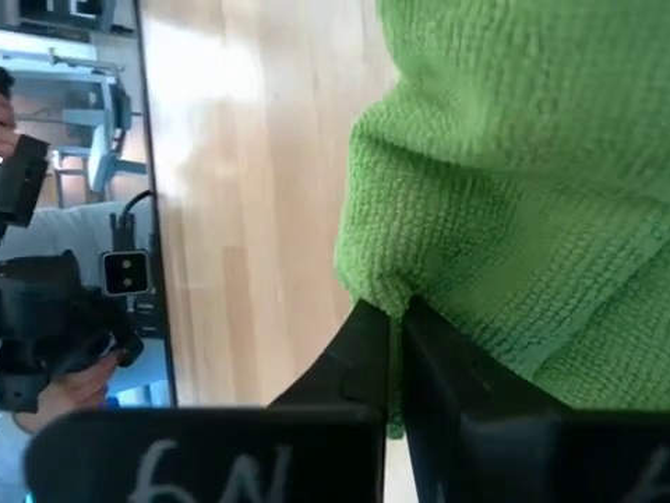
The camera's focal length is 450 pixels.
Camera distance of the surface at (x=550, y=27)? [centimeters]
roughly 7 cm
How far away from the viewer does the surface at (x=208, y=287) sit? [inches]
roughly 13 in
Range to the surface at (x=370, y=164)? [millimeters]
roughly 98 mm
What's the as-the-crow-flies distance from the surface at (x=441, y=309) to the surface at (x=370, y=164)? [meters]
roughly 0.04 m
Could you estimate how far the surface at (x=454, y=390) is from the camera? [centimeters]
roughly 6 cm
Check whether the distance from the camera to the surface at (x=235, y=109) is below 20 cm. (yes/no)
no
